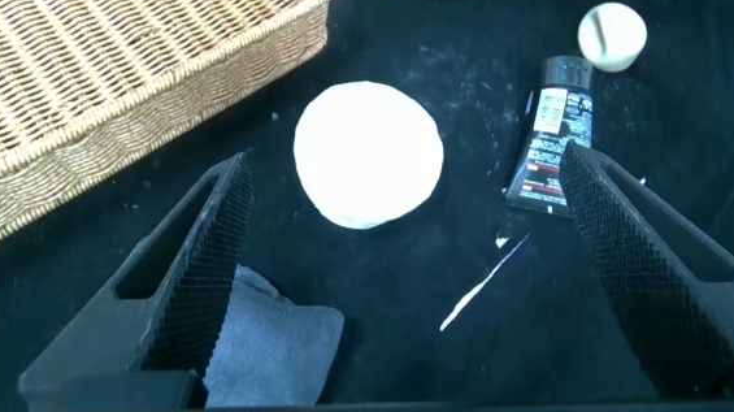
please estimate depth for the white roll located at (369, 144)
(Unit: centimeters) 29.0 cm
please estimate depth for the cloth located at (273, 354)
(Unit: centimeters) 22.9 cm
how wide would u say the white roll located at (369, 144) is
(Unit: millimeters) 105 mm
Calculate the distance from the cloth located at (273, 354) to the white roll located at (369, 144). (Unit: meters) 0.144 m
